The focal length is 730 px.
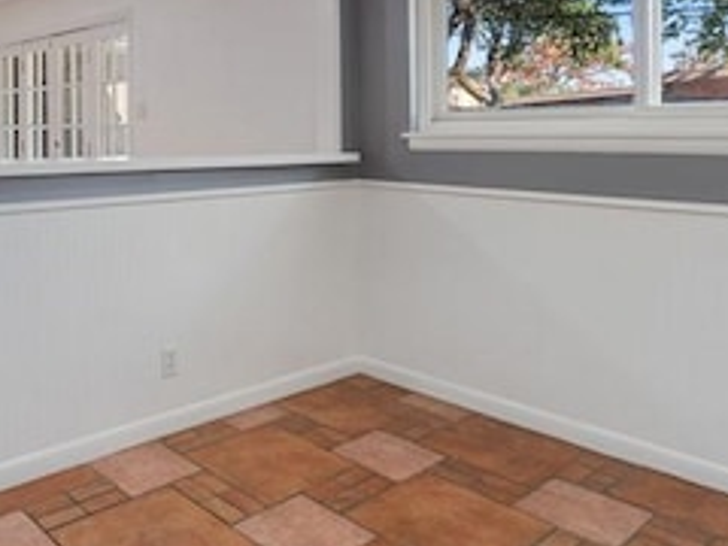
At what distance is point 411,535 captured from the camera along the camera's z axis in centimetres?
250

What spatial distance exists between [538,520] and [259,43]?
2.75m

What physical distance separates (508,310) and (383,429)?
2.34ft

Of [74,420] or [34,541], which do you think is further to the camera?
[74,420]

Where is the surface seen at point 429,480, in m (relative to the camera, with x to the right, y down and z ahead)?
(0.17, 0.68, 2.86)

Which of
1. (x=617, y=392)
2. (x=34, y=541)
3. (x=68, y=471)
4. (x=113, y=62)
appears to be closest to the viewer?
(x=34, y=541)

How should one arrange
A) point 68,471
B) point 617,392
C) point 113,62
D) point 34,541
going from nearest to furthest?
point 34,541
point 68,471
point 617,392
point 113,62

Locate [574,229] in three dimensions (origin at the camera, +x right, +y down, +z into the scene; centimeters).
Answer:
(76, -21, 313)

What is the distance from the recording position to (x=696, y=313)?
9.62 feet

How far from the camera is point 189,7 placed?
14.7 ft

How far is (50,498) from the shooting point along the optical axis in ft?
8.02

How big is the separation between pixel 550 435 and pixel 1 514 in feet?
6.86

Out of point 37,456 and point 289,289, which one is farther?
point 289,289

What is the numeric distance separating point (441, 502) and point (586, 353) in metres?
0.87

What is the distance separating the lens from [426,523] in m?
2.58

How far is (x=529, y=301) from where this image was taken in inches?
130

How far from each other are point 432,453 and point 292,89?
1995 millimetres

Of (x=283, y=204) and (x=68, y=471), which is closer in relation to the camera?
(x=68, y=471)

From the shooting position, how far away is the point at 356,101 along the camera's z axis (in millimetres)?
3683

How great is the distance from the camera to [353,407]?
3.44 meters

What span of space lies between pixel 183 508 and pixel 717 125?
87.7 inches

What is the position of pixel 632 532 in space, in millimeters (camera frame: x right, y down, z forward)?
(739, 731, 2661)

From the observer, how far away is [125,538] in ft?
7.48
